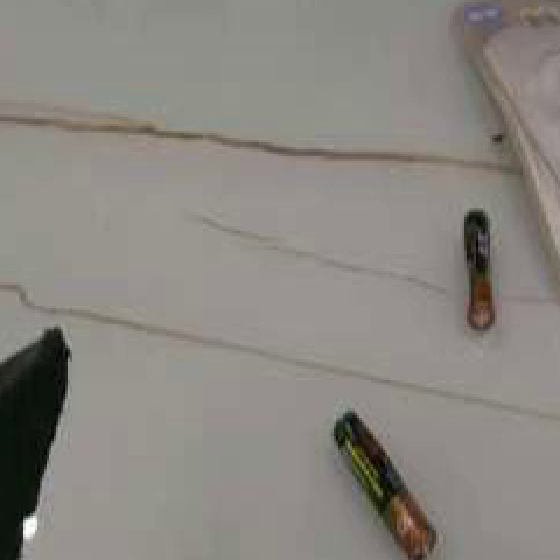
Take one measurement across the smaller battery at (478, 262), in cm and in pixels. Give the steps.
Physical size ≈ 4.3 cm
Endpoints: (475, 208), (482, 332)
Size in pixels = √((482 − 475)² + (332 − 208)²) = 124 px
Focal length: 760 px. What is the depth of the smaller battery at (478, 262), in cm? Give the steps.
Depth = focal length × physical size ÷ size in pixels = 760 × 4.3 ÷ 124 = 26.4 cm
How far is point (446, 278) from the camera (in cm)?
28.8
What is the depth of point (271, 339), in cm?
27.7
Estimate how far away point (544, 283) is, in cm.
28.1
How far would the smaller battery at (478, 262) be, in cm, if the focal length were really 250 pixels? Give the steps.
Depth = focal length × physical size ÷ size in pixels = 250 × 4.3 ÷ 124 = 8.7 cm
